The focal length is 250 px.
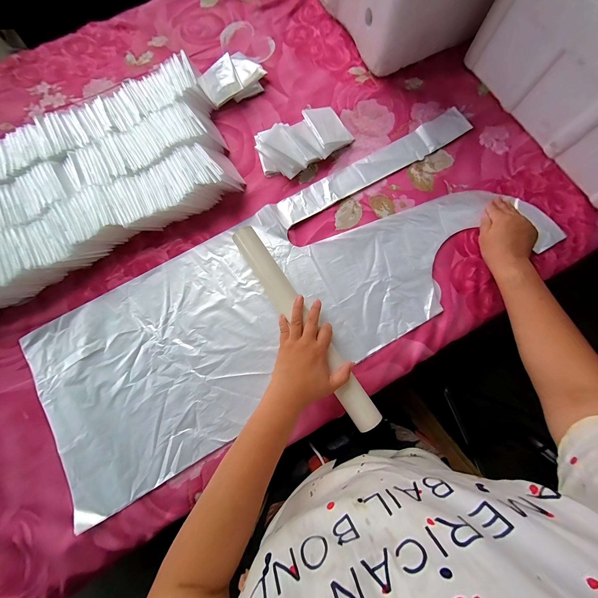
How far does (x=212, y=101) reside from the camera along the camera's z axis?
19.10 inches

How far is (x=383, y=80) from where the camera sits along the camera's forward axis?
0.504 metres

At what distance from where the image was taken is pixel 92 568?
13.96 inches

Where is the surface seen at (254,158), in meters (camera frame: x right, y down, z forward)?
(-0.084, -0.267, 0.481)

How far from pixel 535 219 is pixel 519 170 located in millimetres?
102

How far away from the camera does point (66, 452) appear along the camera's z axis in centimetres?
38.1

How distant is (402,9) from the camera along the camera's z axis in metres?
0.409

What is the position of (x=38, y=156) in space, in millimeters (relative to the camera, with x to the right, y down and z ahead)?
(-444, -243, 432)

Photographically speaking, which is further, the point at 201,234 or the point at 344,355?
the point at 201,234

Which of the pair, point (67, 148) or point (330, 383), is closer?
point (330, 383)

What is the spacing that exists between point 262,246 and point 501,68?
0.534 m

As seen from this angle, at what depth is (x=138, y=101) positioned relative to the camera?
1.480ft

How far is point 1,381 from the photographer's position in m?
0.401

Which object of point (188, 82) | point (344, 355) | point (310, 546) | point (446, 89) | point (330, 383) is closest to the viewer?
point (310, 546)

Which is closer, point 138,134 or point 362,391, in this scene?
point 362,391

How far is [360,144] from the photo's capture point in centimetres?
48.0

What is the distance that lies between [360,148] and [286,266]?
0.271 metres

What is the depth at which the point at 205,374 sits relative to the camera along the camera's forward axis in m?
0.405

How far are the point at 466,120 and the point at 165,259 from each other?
24.06 inches

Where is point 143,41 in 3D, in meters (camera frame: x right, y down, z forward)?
(-0.326, -0.538, 0.530)

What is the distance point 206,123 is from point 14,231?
362 mm

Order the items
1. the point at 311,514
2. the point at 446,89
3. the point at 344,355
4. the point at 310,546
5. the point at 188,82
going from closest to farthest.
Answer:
the point at 310,546
the point at 311,514
the point at 344,355
the point at 188,82
the point at 446,89

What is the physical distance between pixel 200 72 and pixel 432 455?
81.3 centimetres
